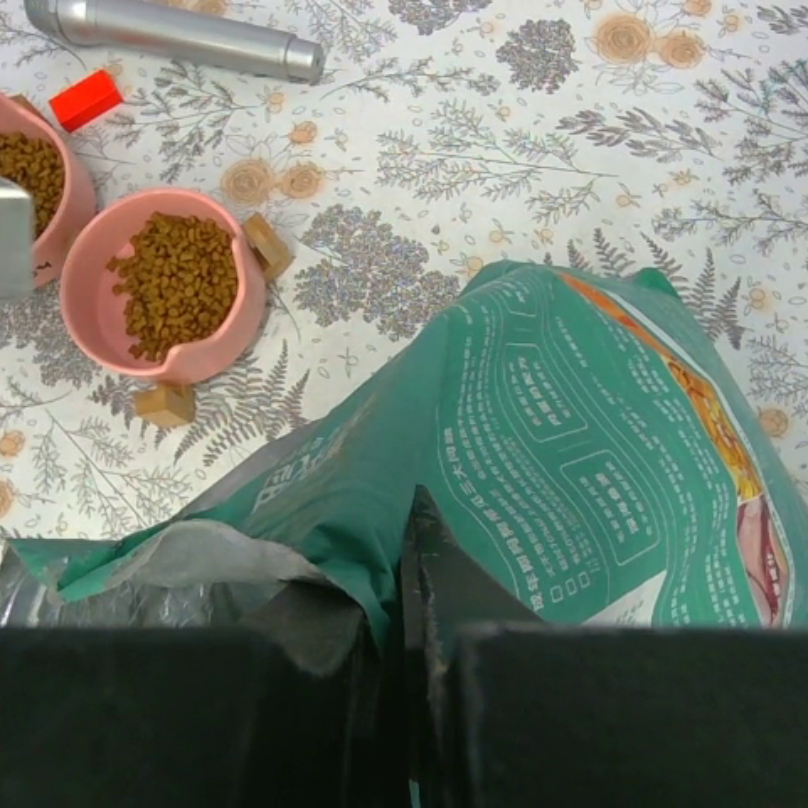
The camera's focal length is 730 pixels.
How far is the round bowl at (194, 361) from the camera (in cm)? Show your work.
True span ≈ 13.4 cm
Edges: (65, 265), (264, 303)
Span in pixels = sqrt((264 - 65)^2 + (303 - 265)^2) = 203 px
Distance = focal length * true span / span in pixels = 730 * 13.4 / 203 = 48.2 cm
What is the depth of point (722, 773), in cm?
2.9
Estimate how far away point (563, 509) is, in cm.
17.9
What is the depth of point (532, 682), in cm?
3.2
